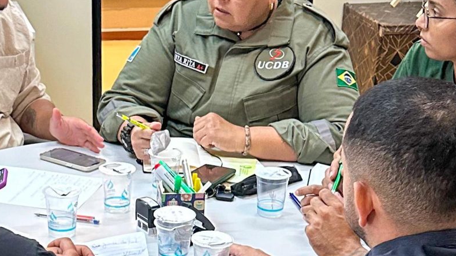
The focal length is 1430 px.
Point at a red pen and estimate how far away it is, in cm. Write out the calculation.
Position in the image: (75, 218)
Opposite edges: (34, 212), (100, 221)
Size in pixels = sqrt((100 - 34)**2 + (221 - 212)**2) = 67 px
Real size ~ 11.1 cm
Depth = focal length * real size / size in pixels = 1430 * 11.1 / 67 = 236.9 cm
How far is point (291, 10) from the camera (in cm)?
293.2
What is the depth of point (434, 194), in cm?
181.6
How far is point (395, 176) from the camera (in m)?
1.829
